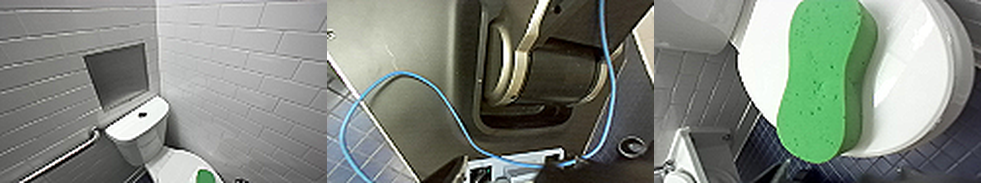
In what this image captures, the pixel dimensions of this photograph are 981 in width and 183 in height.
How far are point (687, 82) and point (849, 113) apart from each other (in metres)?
0.785

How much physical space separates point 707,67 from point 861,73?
2.425ft

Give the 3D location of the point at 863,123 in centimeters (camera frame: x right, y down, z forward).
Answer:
(7.3, 4.4, 24.7)

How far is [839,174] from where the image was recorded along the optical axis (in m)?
0.764

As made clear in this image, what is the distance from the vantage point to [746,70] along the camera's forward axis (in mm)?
439

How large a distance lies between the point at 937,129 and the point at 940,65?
0.087m

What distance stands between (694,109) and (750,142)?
48.4 cm

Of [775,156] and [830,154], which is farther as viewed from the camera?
[775,156]

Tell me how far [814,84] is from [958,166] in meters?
0.577

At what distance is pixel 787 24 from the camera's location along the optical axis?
0.358 meters

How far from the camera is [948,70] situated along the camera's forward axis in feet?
0.632

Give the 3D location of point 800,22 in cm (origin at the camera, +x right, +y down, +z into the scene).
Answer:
(-1.7, -10.3, 24.7)

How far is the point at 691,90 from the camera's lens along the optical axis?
765 millimetres

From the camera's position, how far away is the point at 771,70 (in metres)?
0.380

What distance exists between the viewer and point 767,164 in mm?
1066

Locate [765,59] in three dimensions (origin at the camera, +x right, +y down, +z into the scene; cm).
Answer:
(-10.9, -7.8, 39.3)

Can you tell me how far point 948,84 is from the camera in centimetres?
19.3

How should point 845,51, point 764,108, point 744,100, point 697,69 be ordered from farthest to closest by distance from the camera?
point 744,100, point 697,69, point 764,108, point 845,51

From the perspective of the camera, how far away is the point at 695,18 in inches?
18.35

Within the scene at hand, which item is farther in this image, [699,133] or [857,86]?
[699,133]

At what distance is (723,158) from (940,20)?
114.6 cm

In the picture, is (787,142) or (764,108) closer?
(787,142)

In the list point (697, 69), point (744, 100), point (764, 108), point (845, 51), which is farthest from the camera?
point (744, 100)
